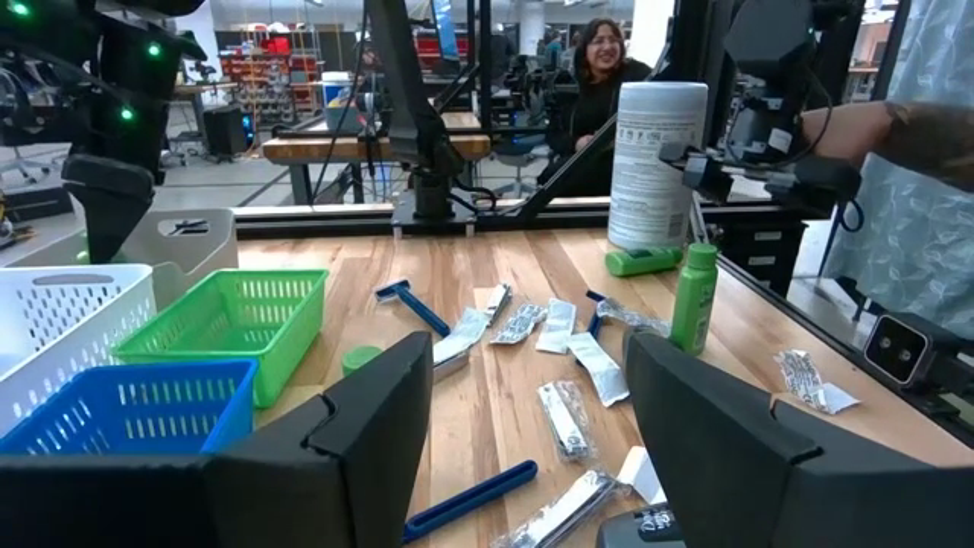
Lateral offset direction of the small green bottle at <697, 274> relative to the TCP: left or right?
right
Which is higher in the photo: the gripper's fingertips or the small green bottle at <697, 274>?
the small green bottle at <697, 274>
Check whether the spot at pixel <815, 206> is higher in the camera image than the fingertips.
yes
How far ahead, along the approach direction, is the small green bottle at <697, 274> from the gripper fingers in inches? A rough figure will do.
about 11 inches
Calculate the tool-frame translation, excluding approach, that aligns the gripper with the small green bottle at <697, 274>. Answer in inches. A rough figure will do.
right 6 inches, down 3 inches
